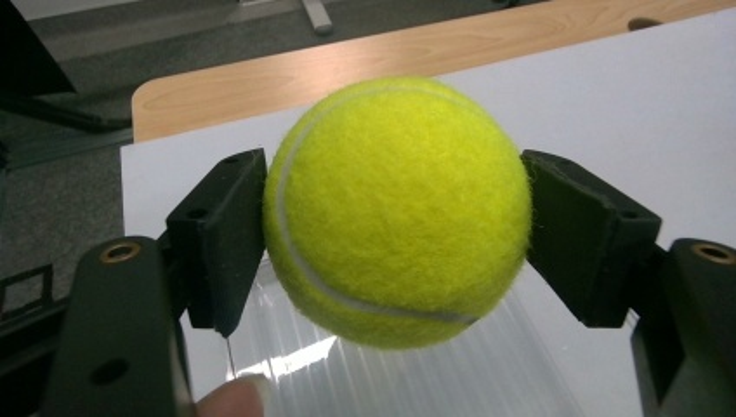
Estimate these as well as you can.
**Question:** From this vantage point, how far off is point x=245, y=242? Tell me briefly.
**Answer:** Roughly 3.6 inches from the viewpoint.

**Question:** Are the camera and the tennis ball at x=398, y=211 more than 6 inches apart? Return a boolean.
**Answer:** False

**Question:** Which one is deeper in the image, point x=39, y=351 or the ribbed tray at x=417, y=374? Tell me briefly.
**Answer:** The more distant is the ribbed tray at x=417, y=374.

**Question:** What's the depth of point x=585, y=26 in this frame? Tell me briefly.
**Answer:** It's 16.8 inches away.

